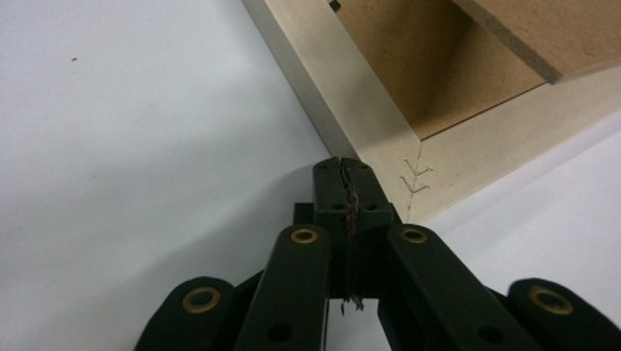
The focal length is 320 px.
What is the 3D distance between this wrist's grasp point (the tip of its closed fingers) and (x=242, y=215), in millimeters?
44

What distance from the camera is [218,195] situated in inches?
5.11

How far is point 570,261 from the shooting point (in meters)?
0.150

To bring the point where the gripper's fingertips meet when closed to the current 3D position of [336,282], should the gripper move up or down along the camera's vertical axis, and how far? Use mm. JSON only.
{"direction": "down", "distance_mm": 26}

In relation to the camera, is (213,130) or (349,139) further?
(213,130)

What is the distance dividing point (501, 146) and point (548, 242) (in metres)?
0.065

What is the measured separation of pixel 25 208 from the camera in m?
0.117

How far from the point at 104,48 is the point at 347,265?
141mm

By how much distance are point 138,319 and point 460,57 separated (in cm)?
18.0

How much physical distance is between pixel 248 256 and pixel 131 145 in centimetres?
6.6

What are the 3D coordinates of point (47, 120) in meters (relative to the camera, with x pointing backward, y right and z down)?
(-0.127, -0.106, -0.022)

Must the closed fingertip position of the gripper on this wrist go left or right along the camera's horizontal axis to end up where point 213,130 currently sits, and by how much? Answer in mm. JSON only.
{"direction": "left", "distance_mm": 52}

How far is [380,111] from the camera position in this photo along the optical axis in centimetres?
11.6

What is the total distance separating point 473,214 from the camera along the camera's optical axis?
0.489 feet

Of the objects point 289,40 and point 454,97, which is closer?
point 289,40

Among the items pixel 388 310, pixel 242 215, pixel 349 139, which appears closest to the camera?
pixel 388 310

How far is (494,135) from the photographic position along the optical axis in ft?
0.410

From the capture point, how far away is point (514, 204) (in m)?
0.155

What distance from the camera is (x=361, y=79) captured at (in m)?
0.119

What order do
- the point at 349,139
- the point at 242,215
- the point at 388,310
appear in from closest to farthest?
the point at 388,310 < the point at 349,139 < the point at 242,215

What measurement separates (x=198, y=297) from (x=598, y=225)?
193 mm

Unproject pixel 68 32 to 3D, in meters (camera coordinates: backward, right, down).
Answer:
(-0.139, -0.107, -0.063)

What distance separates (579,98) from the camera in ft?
0.485

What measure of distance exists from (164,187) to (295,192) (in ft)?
0.172

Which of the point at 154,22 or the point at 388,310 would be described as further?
the point at 154,22

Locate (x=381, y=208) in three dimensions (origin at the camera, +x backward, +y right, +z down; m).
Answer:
(-0.079, 0.018, 0.008)

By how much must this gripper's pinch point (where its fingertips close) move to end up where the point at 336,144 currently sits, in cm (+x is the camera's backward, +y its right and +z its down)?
(-1.0, 0.0, -1.4)
